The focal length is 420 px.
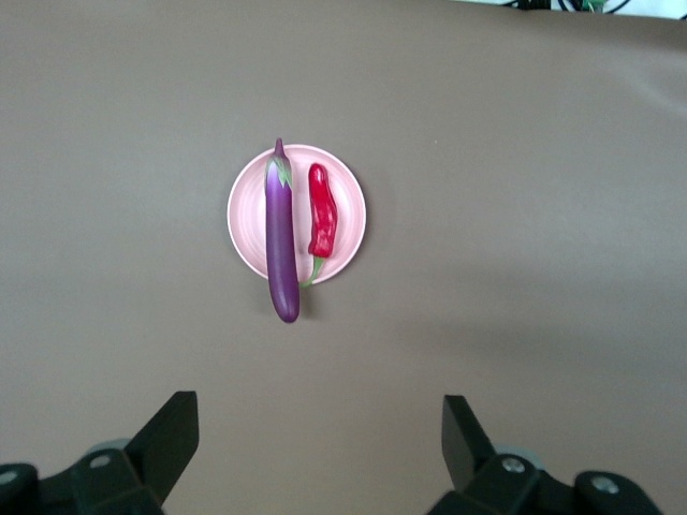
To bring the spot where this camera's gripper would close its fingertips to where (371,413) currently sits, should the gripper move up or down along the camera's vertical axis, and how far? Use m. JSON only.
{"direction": "down", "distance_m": 0.169}

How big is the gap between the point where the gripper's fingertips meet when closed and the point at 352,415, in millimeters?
503

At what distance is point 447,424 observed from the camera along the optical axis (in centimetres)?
14.5

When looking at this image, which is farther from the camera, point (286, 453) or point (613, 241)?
point (286, 453)

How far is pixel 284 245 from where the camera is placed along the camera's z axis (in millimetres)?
562

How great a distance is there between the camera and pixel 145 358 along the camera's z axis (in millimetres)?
647

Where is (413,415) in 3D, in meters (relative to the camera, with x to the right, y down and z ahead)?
(0.102, 0.234, 0.631)

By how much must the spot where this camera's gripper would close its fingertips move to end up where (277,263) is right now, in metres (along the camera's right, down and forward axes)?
(-0.083, -0.060, 0.396)

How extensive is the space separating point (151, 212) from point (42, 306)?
234 mm

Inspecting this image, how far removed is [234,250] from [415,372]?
1.083 ft

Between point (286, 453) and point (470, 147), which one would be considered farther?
point (286, 453)

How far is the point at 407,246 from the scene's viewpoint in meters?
0.615

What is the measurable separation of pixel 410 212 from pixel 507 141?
0.172 meters

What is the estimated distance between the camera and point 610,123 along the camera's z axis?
0.588 meters

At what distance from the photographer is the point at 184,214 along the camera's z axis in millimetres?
627

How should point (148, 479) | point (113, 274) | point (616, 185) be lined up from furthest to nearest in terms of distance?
1. point (113, 274)
2. point (616, 185)
3. point (148, 479)

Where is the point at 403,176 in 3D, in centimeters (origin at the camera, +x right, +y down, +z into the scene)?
(8.2, -12.5, 60.8)

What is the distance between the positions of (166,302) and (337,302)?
0.263 meters

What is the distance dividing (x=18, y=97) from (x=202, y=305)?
41.9cm

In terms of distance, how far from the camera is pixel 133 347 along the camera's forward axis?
2.120 ft

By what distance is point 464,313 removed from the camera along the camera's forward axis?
0.617 metres

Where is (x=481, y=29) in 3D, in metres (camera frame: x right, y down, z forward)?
(0.192, -0.331, 0.587)

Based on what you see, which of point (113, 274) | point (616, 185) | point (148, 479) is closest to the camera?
point (148, 479)

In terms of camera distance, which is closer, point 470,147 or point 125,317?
point 470,147

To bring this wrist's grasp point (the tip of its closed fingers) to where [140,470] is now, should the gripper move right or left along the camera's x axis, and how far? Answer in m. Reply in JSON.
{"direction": "left", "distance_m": 0.046}

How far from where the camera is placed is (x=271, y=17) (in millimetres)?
600

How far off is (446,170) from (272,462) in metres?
0.521
